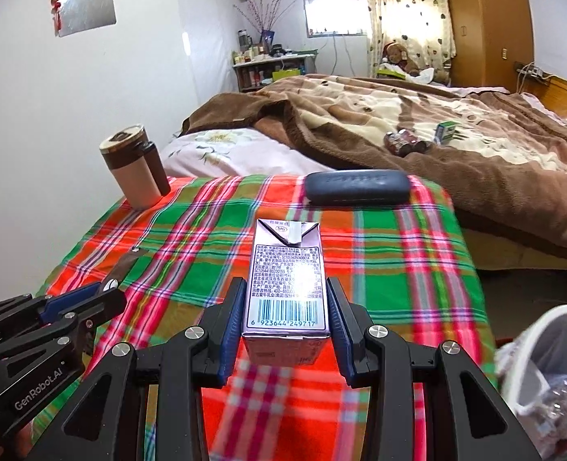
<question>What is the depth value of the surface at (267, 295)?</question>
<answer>The depth is 4.2 in.</answer>
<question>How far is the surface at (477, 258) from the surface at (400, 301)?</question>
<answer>That's roughly 18.3 in.</answer>
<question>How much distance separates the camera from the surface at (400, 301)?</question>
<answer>Around 7.8 in.</answer>
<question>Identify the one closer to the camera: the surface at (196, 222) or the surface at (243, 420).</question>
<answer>Closer: the surface at (243, 420)</answer>
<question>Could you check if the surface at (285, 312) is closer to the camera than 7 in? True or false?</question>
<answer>true</answer>
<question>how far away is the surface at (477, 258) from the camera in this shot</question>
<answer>Estimated at 18.8 in.</answer>
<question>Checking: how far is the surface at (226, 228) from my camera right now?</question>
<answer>12.4 in.</answer>
